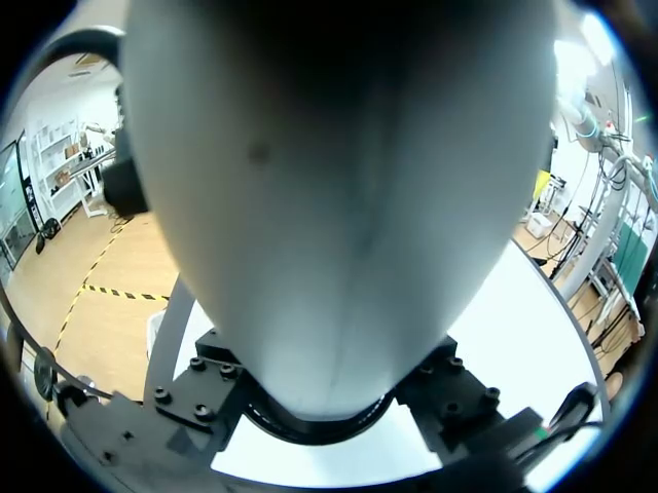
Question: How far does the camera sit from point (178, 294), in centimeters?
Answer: About 22.8 cm

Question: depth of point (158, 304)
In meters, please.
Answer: About 0.982 m

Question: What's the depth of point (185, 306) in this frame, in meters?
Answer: About 0.212 m

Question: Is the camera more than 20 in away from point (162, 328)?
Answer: No

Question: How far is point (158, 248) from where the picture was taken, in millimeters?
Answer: About 1371 mm

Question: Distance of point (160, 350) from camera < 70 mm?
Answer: No

